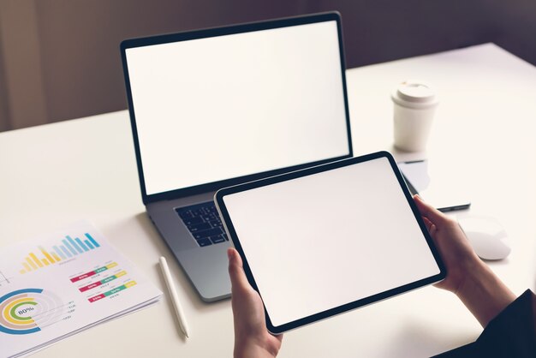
I need the actual distance from the computer mouse at (485, 236) to point (194, 303), not the on-screen one.
Close to 0.42 metres.
Depth reading at the white stylus pen?
I'd say 1.37 metres.
the depth at the laptop?
About 1.54 metres.
How much farther from the viewer is the disposable coffee cup at (413, 115) than the computer mouse at (485, 236)?
0.24 metres farther.
Give me the range from the camera to the laptop keyboard.
1.49 metres.
Using depth, how far is the laptop keyboard at (203, 223) from the laptop at (231, 122)?
~0.16 metres
The tablet is how far from the camera?
Looks like 1.32 metres.
